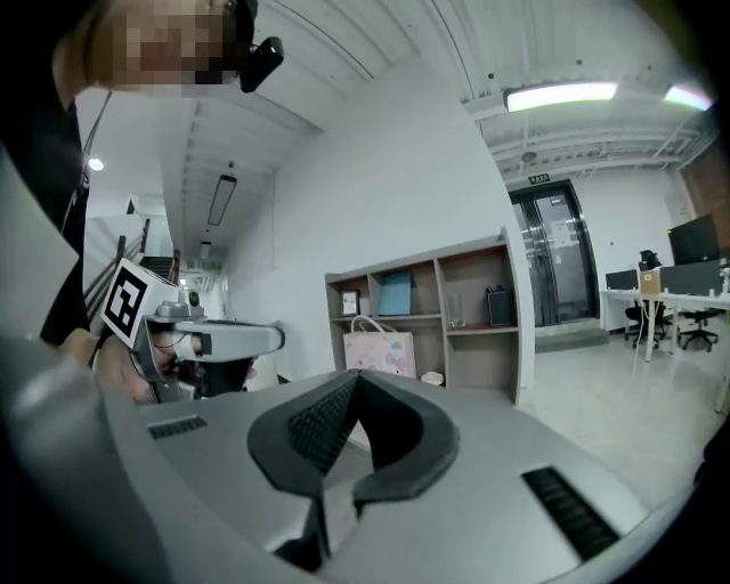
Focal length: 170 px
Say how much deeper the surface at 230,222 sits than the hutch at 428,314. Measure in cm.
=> 199.8
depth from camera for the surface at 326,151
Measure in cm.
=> 121.3
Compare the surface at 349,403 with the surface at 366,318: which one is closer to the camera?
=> surface at 349,403
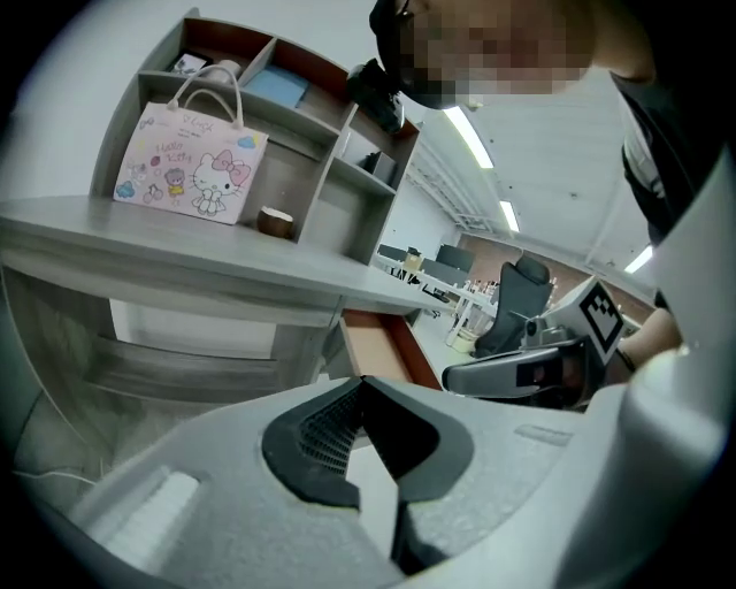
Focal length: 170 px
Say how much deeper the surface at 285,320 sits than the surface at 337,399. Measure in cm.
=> 15.3
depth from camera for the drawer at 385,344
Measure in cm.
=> 39.0
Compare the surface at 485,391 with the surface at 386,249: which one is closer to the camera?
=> surface at 485,391
